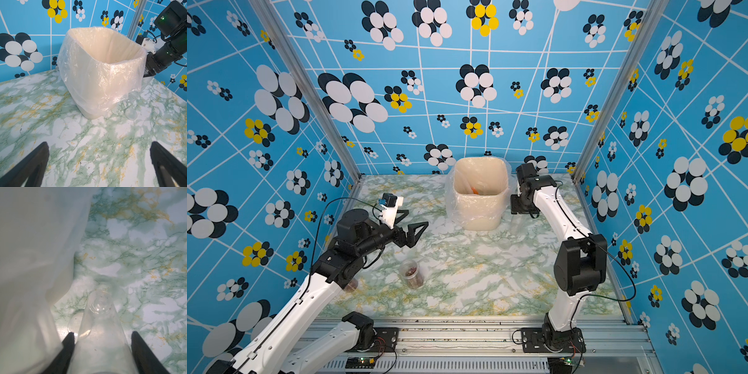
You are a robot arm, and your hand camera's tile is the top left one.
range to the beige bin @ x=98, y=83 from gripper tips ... 15.6cm
